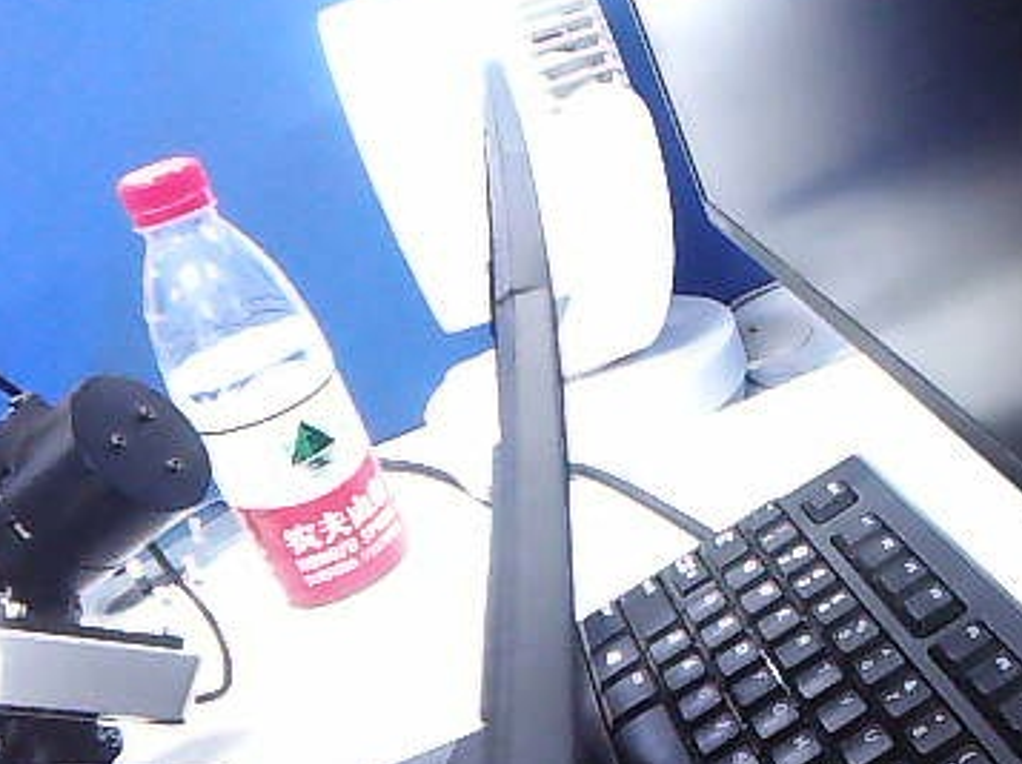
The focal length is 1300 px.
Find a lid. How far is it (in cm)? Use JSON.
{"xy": [170, 187], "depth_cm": 49.0}
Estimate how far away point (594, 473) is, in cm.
64.8
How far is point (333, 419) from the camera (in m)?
0.534
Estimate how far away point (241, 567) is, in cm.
69.7
